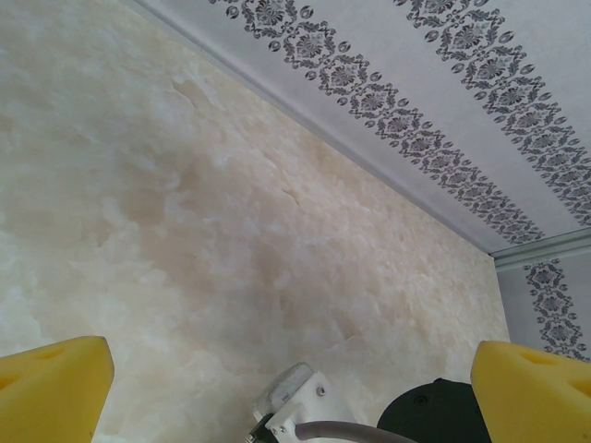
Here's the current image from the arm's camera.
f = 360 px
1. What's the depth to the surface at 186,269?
Roughly 309 millimetres
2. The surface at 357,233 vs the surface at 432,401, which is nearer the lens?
The surface at 432,401
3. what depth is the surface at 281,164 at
Roughly 432 millimetres
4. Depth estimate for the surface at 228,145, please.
Roughly 387 millimetres
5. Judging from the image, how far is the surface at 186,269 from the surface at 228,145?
Roughly 146 millimetres
